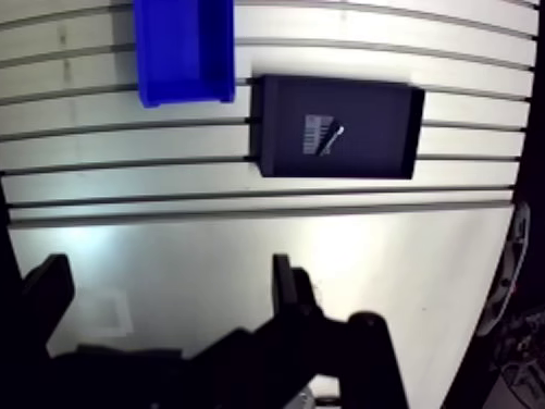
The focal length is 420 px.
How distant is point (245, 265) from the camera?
0.590 m

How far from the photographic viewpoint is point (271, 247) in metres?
0.585

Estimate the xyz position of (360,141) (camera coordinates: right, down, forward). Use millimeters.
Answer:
(117, -83, 542)

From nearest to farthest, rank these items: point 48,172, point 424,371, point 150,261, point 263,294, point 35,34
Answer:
point 35,34 → point 48,172 → point 150,261 → point 263,294 → point 424,371

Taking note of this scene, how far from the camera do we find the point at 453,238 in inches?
24.73

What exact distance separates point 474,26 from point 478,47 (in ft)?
0.101

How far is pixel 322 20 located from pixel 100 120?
11.89 inches

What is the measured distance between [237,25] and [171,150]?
0.177 meters

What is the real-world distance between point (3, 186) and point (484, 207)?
72.8cm

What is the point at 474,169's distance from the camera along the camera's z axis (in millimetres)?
595

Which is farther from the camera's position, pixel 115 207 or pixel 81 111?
pixel 115 207

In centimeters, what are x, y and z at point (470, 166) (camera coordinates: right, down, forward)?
(30.7, -5.9, 59.2)

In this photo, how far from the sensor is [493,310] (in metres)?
0.713

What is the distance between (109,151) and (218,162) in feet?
0.467

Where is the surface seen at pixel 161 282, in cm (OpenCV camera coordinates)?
(-16.0, 11.2, 58.1)

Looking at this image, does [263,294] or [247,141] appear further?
[263,294]

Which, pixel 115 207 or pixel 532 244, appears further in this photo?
pixel 532 244

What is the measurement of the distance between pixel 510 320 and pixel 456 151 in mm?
2002

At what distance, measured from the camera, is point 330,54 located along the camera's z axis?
49.4cm

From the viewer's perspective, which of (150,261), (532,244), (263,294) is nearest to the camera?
(150,261)

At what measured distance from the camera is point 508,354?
1.980 metres

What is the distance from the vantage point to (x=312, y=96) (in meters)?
0.509

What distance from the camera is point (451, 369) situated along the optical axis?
0.771m
